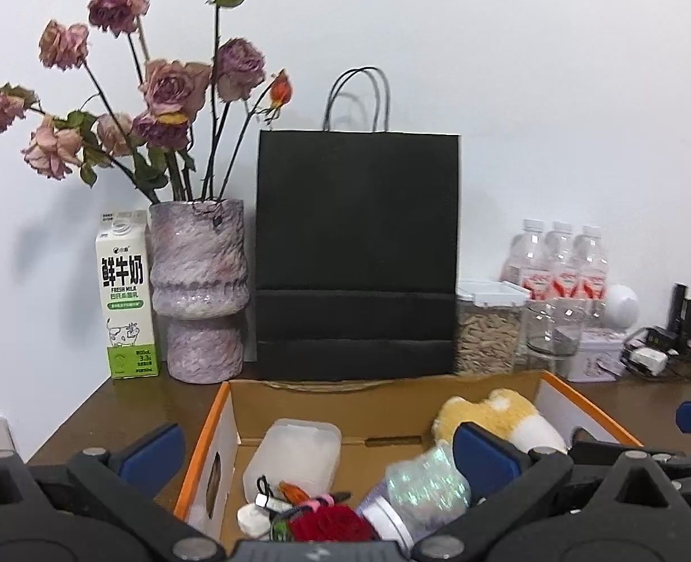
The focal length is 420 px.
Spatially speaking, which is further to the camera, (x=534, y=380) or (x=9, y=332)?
(x=9, y=332)

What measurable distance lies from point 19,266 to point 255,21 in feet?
1.917

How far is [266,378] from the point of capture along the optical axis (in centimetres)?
53.1

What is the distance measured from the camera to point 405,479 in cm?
26.3

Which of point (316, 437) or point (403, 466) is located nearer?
point (403, 466)

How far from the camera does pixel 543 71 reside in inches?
23.83

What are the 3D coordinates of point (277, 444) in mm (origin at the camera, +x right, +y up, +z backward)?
(-55, -133, -324)

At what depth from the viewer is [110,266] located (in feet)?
1.674

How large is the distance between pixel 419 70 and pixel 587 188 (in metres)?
0.352

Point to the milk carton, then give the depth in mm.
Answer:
(127, 297), 524 mm

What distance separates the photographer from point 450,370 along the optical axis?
552 millimetres

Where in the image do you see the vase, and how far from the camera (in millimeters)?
(200, 294), 503 millimeters

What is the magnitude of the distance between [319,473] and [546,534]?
27.2 cm

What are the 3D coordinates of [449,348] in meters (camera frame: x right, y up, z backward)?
(0.139, -0.088, -0.547)

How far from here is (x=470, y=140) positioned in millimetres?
620

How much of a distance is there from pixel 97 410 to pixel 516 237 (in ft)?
2.179

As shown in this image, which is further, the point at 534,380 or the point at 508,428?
the point at 534,380

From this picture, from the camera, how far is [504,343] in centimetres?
56.4

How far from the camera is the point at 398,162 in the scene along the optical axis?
51.0 centimetres
